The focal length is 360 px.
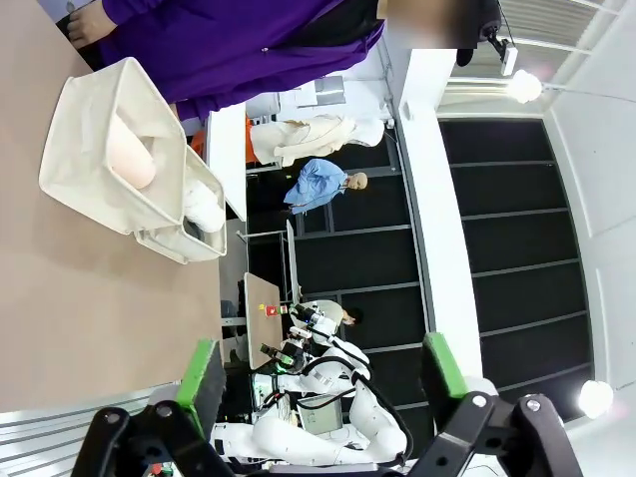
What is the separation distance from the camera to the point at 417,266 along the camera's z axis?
4437mm

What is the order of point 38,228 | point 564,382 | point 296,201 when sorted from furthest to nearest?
point 564,382 > point 296,201 > point 38,228

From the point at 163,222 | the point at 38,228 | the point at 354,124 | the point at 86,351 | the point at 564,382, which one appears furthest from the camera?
the point at 564,382

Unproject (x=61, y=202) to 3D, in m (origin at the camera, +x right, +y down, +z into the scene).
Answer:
(-0.409, -0.060, 0.475)

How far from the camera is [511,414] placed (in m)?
0.088

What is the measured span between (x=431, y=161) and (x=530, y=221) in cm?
164.0

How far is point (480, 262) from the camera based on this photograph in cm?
431.7

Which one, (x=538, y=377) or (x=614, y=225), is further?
(x=538, y=377)

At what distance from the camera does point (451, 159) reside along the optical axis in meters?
4.715

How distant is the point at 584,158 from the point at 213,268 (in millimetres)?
5046

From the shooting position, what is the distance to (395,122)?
16.317 feet

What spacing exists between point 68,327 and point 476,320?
4.385m

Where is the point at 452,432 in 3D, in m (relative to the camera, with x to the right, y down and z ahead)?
(0.036, 0.051, 0.082)

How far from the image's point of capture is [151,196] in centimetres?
69.2

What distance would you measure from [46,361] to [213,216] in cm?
61.9

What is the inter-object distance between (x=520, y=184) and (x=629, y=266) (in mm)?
1983

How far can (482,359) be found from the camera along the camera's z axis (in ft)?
13.142

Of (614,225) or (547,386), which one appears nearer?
(614,225)

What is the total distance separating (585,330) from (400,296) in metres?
2.810

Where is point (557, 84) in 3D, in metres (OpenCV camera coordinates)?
(3.447, -2.235, 4.075)

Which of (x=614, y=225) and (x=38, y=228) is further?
(x=614, y=225)

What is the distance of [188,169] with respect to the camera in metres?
0.890

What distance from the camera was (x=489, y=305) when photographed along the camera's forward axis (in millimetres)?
4177
